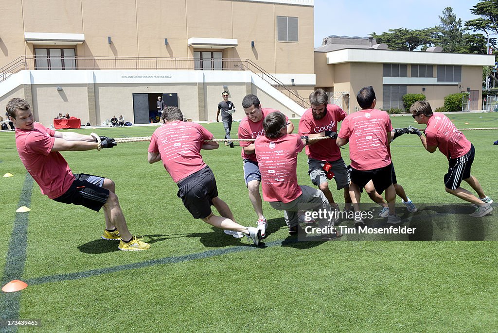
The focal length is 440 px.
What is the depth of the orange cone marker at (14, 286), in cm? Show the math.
Edges: (1, 290), (27, 284)
Actual size across the view ~ 24.2 cm
Apparent size = sqrt((27 - 1)**2 + (290 - 284)**2) = 27 px
Depth = focal length * actual size / apparent size = 440 * 24.2 / 27 = 394.4 cm
